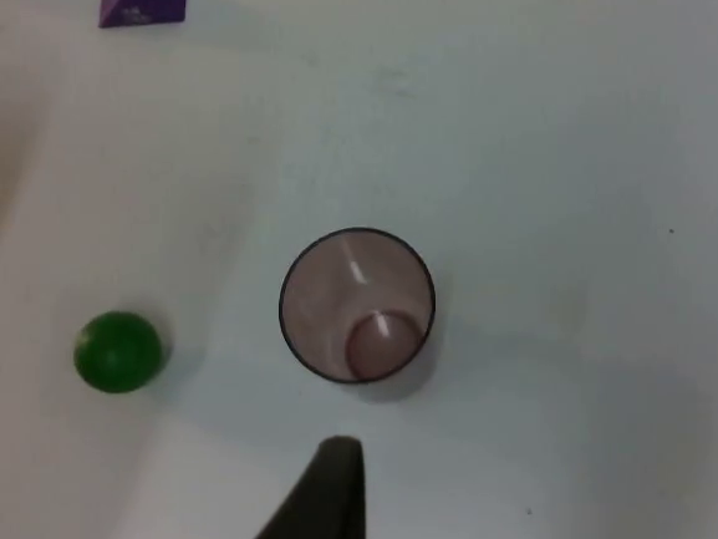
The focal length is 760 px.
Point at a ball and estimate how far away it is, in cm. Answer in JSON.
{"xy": [118, 352], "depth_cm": 39.9}
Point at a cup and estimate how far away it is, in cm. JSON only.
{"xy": [357, 305], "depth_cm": 41.7}
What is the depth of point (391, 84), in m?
0.473
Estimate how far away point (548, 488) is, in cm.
38.9
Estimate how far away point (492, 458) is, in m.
0.396
